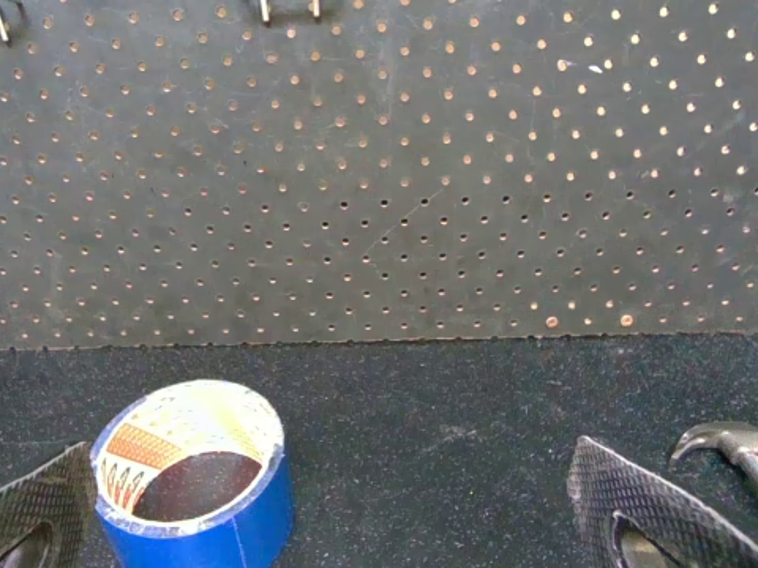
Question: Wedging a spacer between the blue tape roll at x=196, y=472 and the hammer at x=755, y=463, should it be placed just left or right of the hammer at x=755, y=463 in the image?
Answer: left

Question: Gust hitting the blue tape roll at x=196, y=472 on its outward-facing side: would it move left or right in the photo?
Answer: right

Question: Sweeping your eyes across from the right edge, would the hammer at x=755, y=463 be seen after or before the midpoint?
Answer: before

